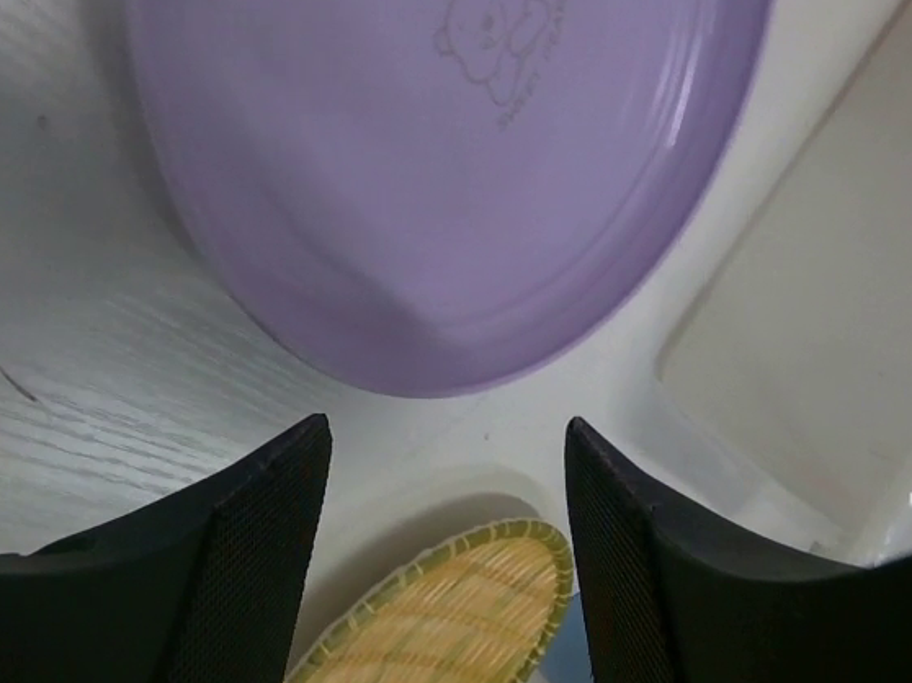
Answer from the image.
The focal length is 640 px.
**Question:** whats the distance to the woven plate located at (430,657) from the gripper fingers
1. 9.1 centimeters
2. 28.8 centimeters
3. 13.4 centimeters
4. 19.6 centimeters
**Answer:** 4

